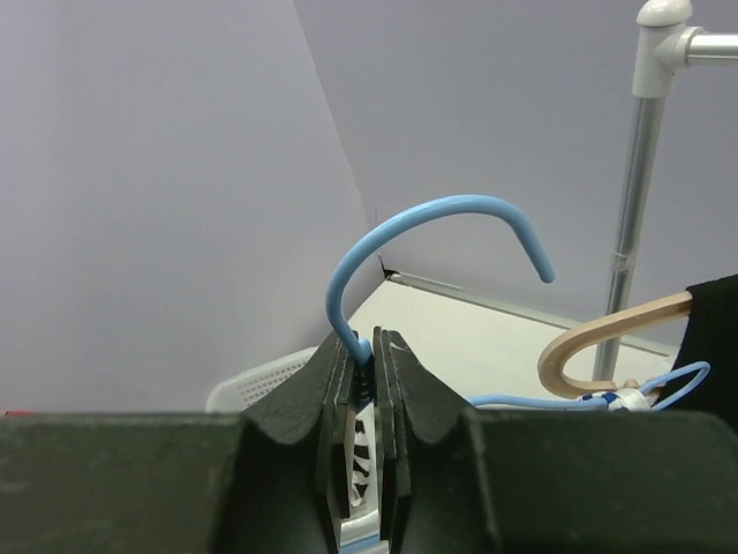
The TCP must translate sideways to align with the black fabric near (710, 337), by 21.9 cm right.
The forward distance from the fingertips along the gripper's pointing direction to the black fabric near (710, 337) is 7.0 cm.
